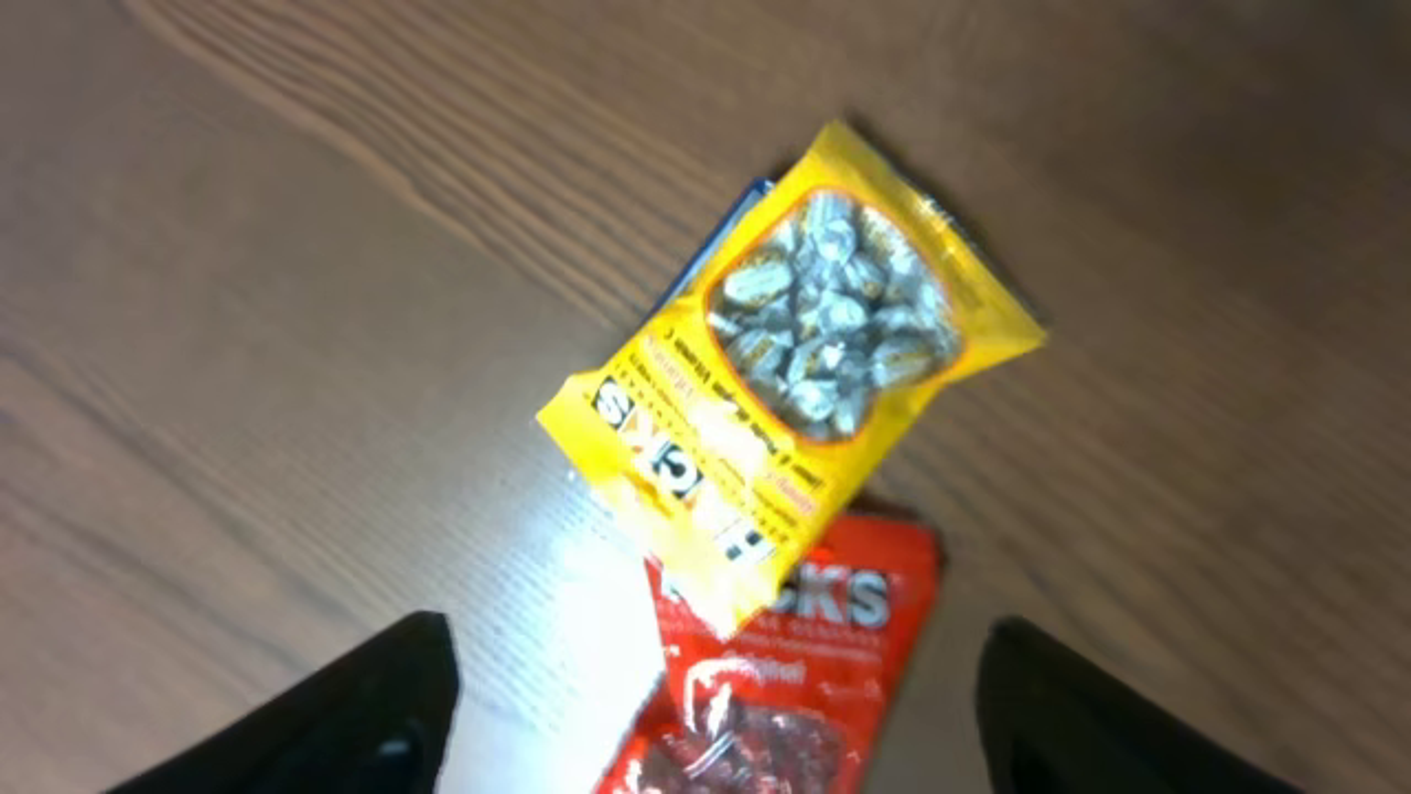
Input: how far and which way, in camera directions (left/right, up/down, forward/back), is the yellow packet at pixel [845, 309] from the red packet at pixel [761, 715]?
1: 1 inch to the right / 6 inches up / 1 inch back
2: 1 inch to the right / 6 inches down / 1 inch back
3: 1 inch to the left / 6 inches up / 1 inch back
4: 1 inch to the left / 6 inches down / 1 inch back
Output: 1
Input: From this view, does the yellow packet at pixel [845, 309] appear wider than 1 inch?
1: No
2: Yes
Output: 2
